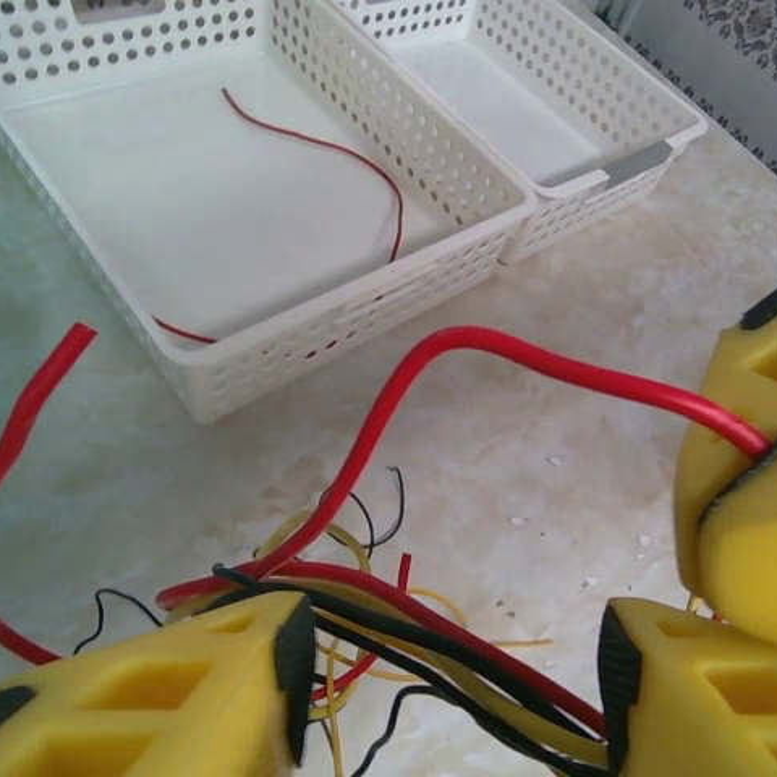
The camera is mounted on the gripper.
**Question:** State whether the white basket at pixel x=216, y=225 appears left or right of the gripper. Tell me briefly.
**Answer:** Pretty sure it's left.

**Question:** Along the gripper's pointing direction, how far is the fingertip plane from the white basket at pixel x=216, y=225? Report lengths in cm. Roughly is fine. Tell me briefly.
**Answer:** 38 cm from the fingertips.

